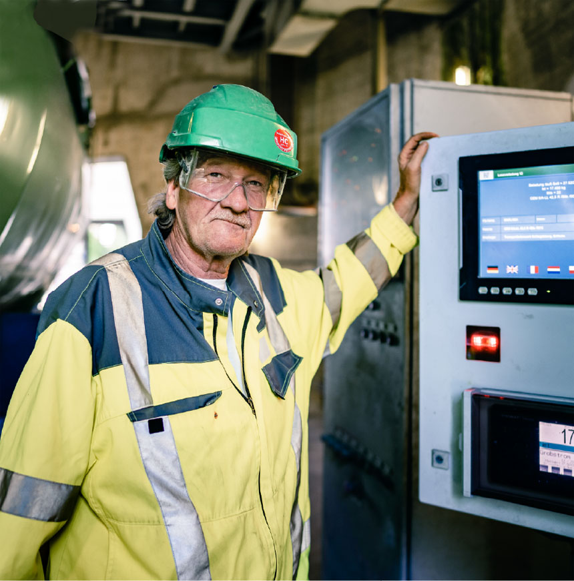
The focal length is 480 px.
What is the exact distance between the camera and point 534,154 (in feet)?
3.58

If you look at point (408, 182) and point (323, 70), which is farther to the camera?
point (323, 70)

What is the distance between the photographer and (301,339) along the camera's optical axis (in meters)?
1.28

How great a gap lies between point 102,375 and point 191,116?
578 millimetres

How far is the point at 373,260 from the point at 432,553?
38.5 inches

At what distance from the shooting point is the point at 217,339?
108 cm

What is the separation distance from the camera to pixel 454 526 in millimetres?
1561

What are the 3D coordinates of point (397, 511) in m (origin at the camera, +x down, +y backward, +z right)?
(0.74, -1.60, 0.37)

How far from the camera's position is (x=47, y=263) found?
252 centimetres

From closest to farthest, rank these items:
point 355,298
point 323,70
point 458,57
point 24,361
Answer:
point 355,298 < point 24,361 < point 458,57 < point 323,70

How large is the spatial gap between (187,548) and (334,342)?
67 centimetres

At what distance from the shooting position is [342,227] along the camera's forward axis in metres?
2.00

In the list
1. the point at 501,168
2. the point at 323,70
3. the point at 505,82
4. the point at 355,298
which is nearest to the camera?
the point at 501,168

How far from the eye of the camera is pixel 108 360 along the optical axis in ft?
3.12

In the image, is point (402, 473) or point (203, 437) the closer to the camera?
point (203, 437)

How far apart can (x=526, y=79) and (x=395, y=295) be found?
135 centimetres

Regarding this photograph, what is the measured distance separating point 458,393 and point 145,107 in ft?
15.6

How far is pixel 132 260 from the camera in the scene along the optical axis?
1.09 metres

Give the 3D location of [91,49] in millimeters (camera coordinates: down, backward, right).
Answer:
(-2453, -4891, -1988)

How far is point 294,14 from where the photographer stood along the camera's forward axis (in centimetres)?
313

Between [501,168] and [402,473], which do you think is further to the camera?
[402,473]

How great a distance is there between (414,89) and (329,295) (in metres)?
0.75

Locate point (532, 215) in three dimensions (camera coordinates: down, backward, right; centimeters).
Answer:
(-17, -109, 56)
